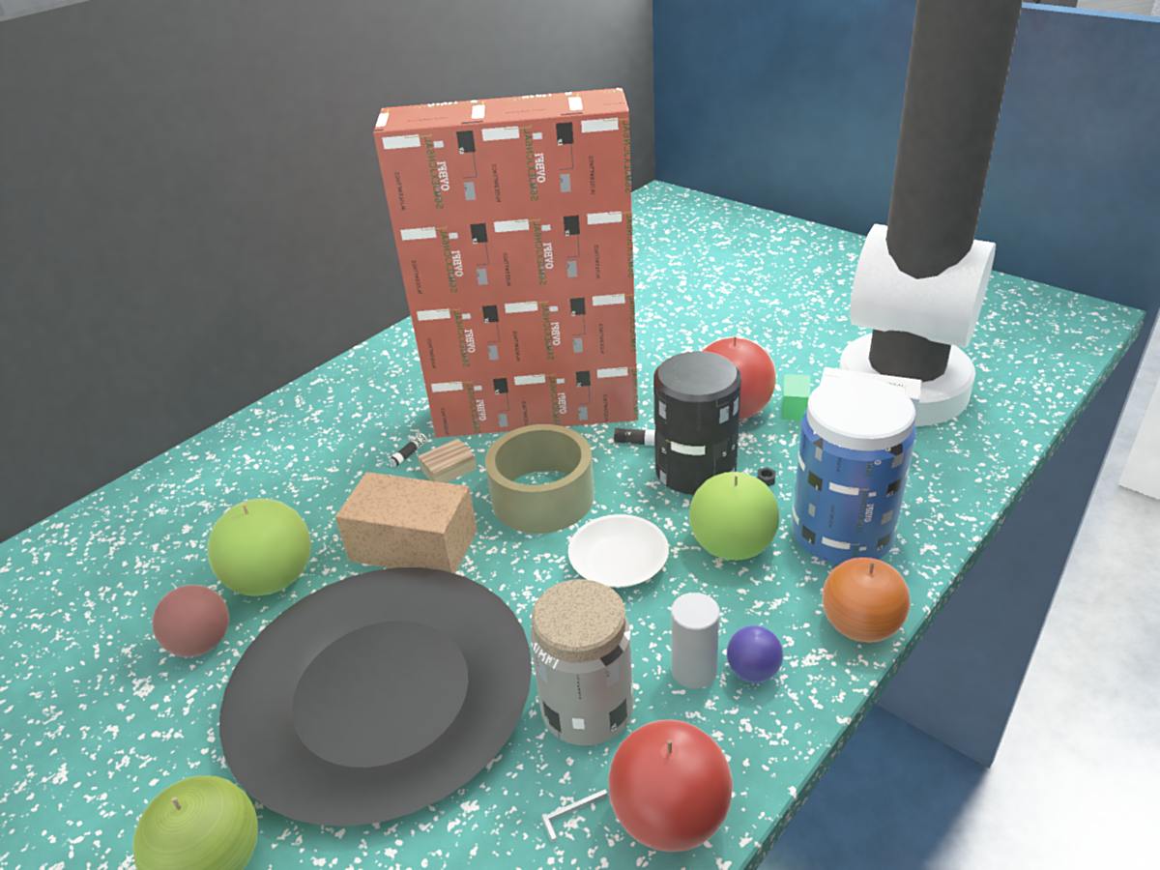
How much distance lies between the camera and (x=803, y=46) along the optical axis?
1119mm

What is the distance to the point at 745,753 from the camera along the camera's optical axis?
61.5cm

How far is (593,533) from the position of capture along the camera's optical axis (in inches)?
30.52

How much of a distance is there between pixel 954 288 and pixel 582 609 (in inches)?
17.72

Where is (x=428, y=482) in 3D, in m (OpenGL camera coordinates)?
(-0.128, -0.040, -0.776)

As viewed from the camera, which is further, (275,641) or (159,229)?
(159,229)

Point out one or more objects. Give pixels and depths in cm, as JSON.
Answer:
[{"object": "bowl", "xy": [618, 550], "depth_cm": 76.7}, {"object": "plate", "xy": [375, 696], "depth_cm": 66.6}]

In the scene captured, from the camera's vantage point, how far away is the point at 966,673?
4.809 feet

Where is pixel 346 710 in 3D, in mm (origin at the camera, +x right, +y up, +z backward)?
(-167, -197, -658)

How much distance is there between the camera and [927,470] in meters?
0.83

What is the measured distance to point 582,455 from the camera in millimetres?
799

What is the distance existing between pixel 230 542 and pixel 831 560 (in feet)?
1.55

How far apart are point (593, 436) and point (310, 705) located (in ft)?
1.21

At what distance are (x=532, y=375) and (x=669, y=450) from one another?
0.16 m

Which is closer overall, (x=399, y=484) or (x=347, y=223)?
(x=399, y=484)

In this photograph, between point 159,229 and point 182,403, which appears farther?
point 182,403

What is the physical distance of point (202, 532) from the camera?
824 millimetres

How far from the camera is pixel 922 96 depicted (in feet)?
2.33
